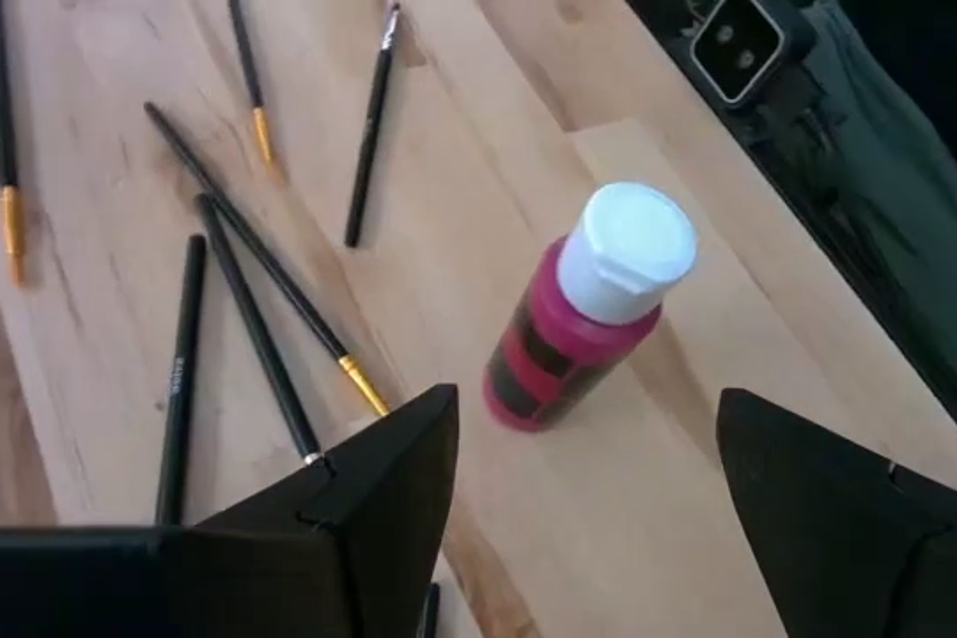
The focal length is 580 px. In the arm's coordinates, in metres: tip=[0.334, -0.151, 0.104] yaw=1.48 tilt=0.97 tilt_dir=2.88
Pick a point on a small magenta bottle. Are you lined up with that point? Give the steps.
Small magenta bottle: at (591, 309)
Going straight down, the gripper lands at: (504, 541)
Offset right in the picture ≈ 0.003 m
Offset up in the picture ≈ 0.033 m
Picture right, in the arm's axes = (cos(yaw), sin(yaw)) = (cos(1.48), sin(1.48)) = (0.091, 0.996)
Picture up, in the arm's axes = (-sin(yaw), cos(yaw)) = (-0.996, 0.091)
Move = offset right · picture right + offset up · picture up = 0.003 · (0.091, 0.996) + 0.033 · (-0.996, 0.091) = (-0.033, 0.006) m
Target = tip + move = (0.334, -0.151) + (-0.033, 0.006) = (0.301, -0.145) m
Length of the move = √((-0.033)² + 0.006²) = 0.034 m
Lined up (within 0.02 m)? 0.034 ≥ 0.02, so no
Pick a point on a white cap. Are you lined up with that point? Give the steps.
White cap: at (630, 250)
Going straight down, the gripper lands at: (504, 541)
Offset right in the picture ≈ 0.007 m
Offset up in the picture ≈ 0.036 m
Picture right, in the arm's axes = (cos(yaw), sin(yaw)) = (cos(1.48), sin(1.48)) = (0.091, 0.996)
Picture up, in the arm's axes = (-sin(yaw), cos(yaw)) = (-0.996, 0.091)
Move = offset right · picture right + offset up · picture up = 0.007 · (0.091, 0.996) + 0.036 · (-0.996, 0.091) = (-0.035, 0.010) m
Target = tip + move = (0.334, -0.151) + (-0.035, 0.010) = (0.299, -0.141) m
Length of the move = √((-0.035)² + 0.010²) = 0.036 m
Lined up (within 0.02 m)? 0.036 ≥ 0.02, so no
